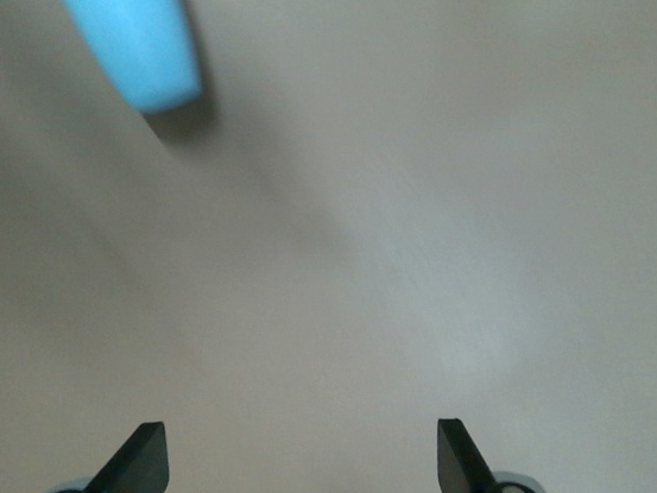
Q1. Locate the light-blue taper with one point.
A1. (128,39)

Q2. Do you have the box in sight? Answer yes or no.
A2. No.

